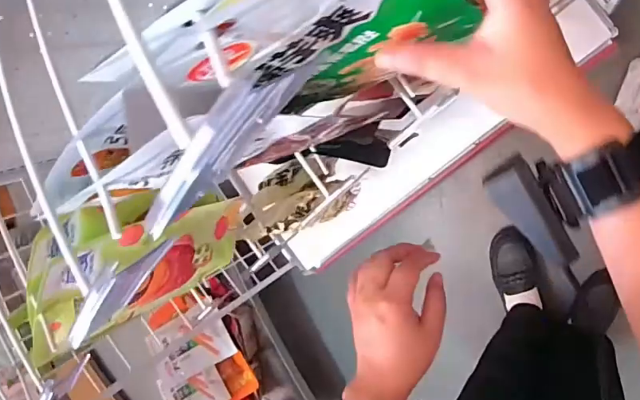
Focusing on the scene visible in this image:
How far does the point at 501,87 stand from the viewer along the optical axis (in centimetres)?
23.1

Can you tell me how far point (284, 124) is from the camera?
29.5cm

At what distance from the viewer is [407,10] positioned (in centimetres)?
23.6

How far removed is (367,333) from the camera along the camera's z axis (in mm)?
376

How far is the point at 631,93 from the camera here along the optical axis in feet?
2.286

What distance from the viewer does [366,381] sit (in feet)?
1.217

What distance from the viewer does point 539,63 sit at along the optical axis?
0.225m

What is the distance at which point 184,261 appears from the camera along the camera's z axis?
1.465ft
